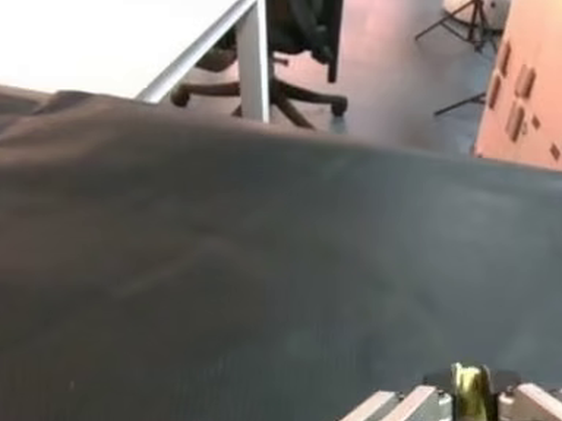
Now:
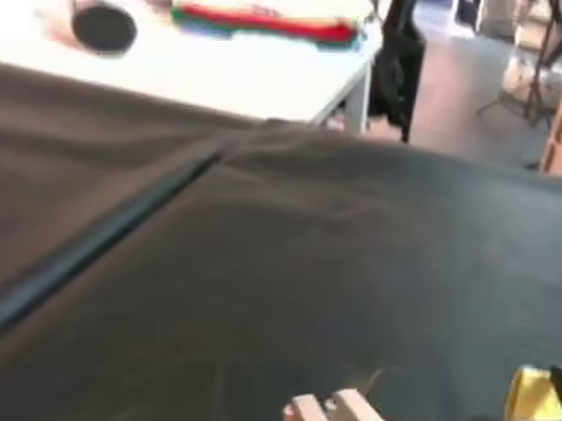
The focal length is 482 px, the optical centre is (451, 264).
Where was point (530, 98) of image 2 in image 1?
[474, 18]
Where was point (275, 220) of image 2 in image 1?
[15, 308]
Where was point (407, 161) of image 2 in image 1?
[276, 157]
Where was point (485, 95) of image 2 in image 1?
[424, 17]
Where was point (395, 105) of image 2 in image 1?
[315, 37]
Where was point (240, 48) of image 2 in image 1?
out of view
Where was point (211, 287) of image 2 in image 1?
out of view
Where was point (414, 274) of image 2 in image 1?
[259, 391]
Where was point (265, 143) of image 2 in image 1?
[38, 146]
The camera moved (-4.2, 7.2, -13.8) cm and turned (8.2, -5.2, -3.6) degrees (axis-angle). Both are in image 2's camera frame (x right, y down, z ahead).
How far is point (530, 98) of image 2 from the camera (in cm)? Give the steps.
Same point in image 1: (474, 18)
Lens distortion: small
Corrected for the turn = (474, 18) rotated by (-8.2, 5.2, 3.6) degrees = (528, 101)
Shift in y = 101 - 98 = 3 px, too small to triangulate
Depth by eye: about 339.5 cm
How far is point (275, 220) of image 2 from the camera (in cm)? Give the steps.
Same point in image 1: (15, 308)
Lens distortion: too large to triangulate
Depth by eye: about 35.9 cm
